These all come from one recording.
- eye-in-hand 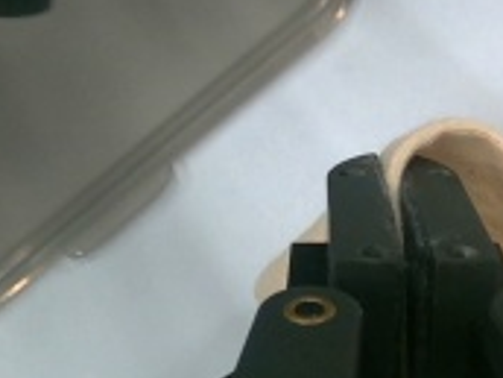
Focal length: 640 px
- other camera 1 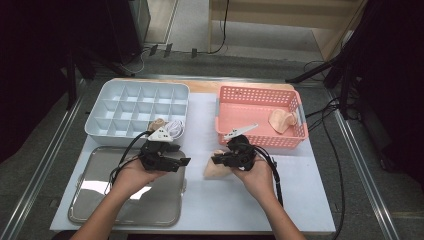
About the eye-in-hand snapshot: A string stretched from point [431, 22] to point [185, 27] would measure 8.6 centimetres.
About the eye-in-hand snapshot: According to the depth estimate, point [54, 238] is 21.2 centimetres from the camera.
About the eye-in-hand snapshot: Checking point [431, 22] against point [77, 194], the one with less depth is point [431, 22].
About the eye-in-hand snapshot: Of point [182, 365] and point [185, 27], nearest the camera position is point [182, 365].
